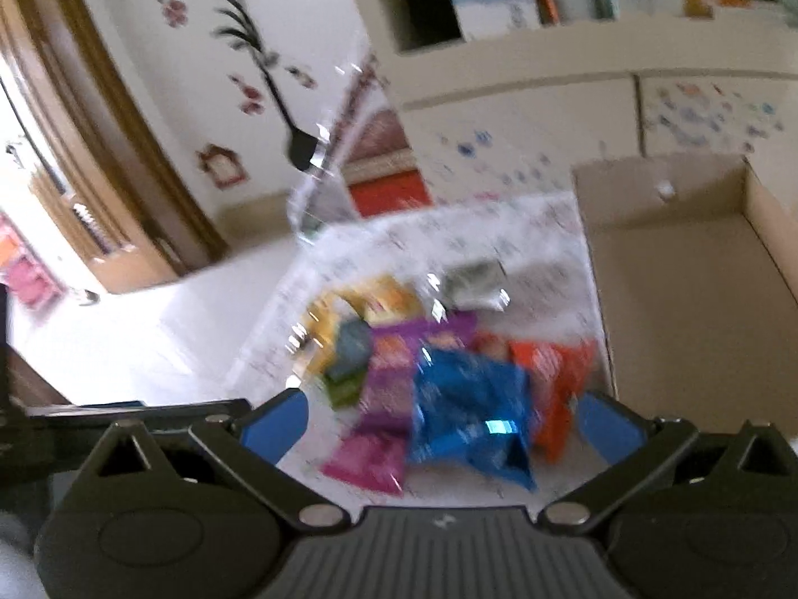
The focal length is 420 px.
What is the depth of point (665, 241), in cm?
35.4
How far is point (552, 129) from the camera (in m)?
0.409
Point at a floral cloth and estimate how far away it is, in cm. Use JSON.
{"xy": [534, 234], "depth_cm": 42.8}
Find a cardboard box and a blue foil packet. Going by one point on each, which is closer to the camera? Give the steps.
Cardboard box: pixel (728, 320), depth ≈ 27.8 cm
Blue foil packet: pixel (472, 401), depth ≈ 22.6 cm
Comparison: 22.6 < 27.8
Answer: blue foil packet
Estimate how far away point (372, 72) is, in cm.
76.4
